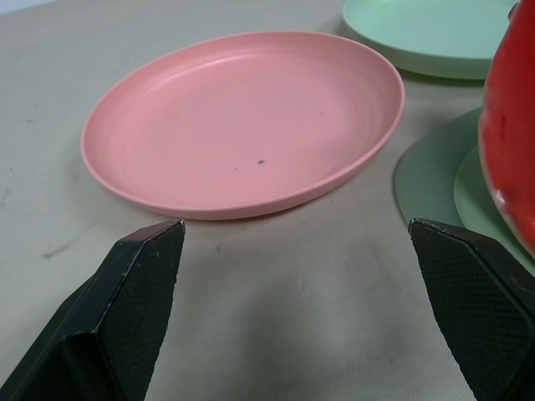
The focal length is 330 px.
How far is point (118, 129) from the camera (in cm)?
21.8
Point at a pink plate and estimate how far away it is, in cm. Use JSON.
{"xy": [243, 125], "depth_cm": 22.2}
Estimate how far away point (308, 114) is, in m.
0.221
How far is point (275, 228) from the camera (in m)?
0.164
